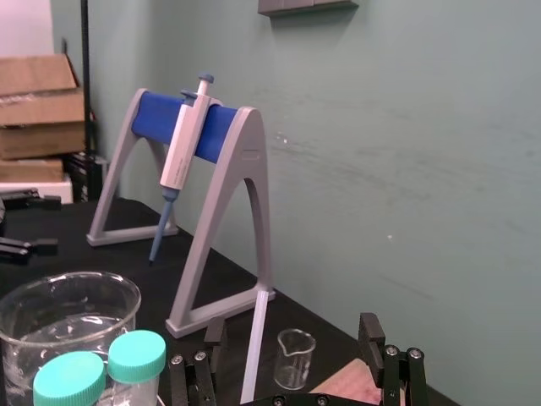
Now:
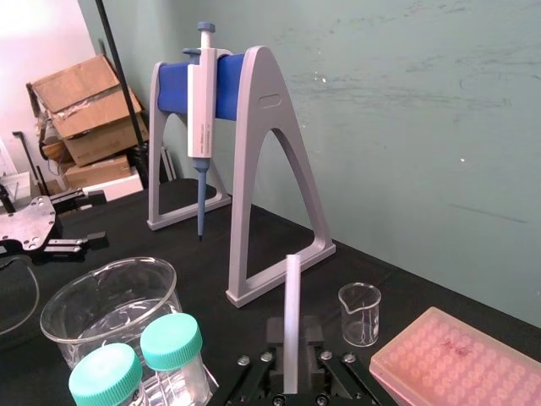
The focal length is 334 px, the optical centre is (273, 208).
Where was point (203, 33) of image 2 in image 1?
[202, 81]
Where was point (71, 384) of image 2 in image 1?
[36, 385]
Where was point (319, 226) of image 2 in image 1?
[265, 273]
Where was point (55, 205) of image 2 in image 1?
[5, 201]
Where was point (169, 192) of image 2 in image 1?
[113, 210]
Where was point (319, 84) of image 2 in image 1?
[281, 143]
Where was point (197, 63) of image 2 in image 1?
[191, 105]
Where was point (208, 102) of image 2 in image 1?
[192, 141]
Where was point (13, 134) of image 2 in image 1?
out of view
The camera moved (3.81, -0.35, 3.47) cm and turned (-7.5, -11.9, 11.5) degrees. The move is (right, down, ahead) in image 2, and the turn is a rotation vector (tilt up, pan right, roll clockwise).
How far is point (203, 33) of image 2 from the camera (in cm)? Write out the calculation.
Match in image 1: (202, 81)
Lens distortion: small
Without the rotation = (202, 81) rotated by (7.5, 11.9, -11.5) degrees = (241, 44)
Parallax in x = 241 − 203 = 38 px
Pixels from centre = 241 − 273 = -32 px
Depth = (focal length × move right − pixels from centre × move ahead) / parallax = (334 × 3.81 − (-32) × 3.47) / 38 = (1272.54 − (-111.04)) / 38 = 1383.58 / 38 = 36.4 cm
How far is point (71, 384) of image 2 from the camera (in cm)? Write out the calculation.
Match in image 1: (36, 385)
Lens distortion: small
Without the rotation = (36, 385) rotated by (7.5, 11.9, -11.5) degrees = (166, 348)
Parallax in x = 166 − 71 = 95 px
Pixels from centre = 166 − 273 = -107 px
Depth = (focal length × move right − pixels from centre × move ahead) / parallax = (334 × 3.81 − (-107) × 3.47) / 95 = (1272.54 − (-371.29)) / 95 = 1643.83 / 95 = 17.3 cm
